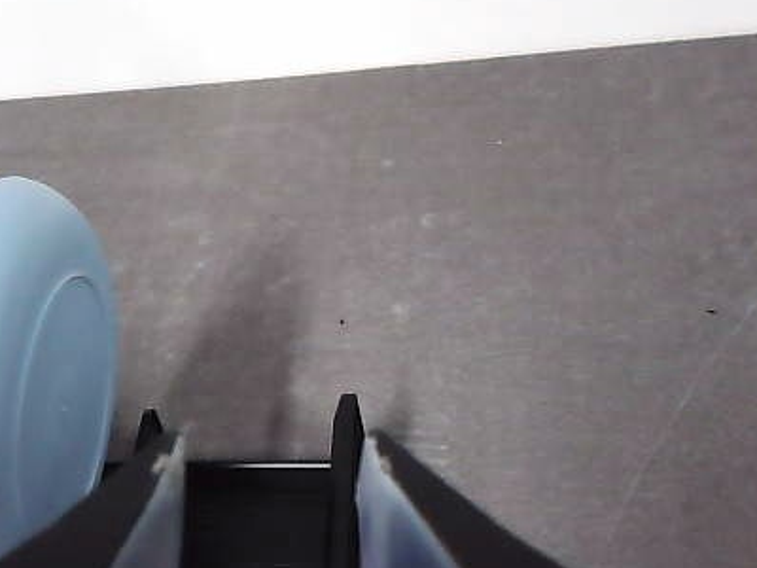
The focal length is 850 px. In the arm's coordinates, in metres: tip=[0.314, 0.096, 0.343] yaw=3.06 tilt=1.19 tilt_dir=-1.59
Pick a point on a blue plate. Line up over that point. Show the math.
Blue plate: pixel (4, 373)
Going straight down, the gripper lands: below the image
Error right in the image ~ -0.123 m
Error up in the image ~ 0.143 m
Image right, in the arm's axes = (cos(yaw), sin(yaw)) = (cos(3.06), sin(3.06)) = (-0.997, 0.082)
Image up, in the arm's axes = (-sin(yaw), cos(yaw)) = (-0.082, -0.997)
Move = error right * image right + error up * image up = -0.123 * (-0.997, 0.082) + 0.143 * (-0.082, -0.997) = (0.111, -0.153) m
Goal = tip + move = (0.314, 0.096) + (0.111, -0.153) = (0.425, -0.057) m
Length of the move = sqrt(0.111**2 + (-0.153)**2) = 0.189 m
Lined up before the move (within 0.02 m)? 0.189 >= 0.02, so no
